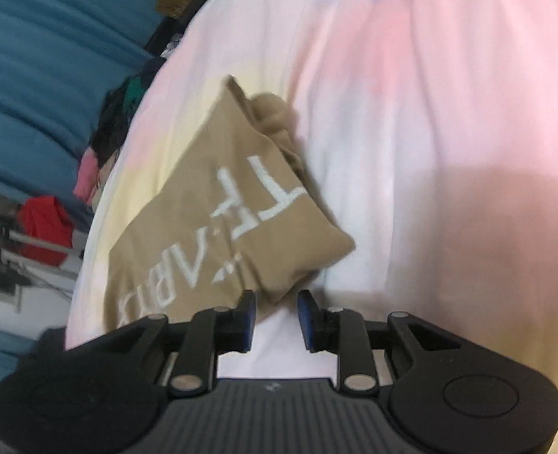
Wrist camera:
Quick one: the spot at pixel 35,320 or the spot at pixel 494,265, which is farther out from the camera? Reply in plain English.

I think the spot at pixel 35,320.

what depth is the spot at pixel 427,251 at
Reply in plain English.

The depth is 11.9cm.

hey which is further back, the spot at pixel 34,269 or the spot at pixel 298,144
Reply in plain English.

The spot at pixel 34,269, it's more distant.

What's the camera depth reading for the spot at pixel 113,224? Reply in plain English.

40.0cm or so.

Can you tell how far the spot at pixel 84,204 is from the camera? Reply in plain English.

126.4cm, roughly.

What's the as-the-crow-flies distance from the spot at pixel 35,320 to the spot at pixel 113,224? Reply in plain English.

I get 180.6cm.

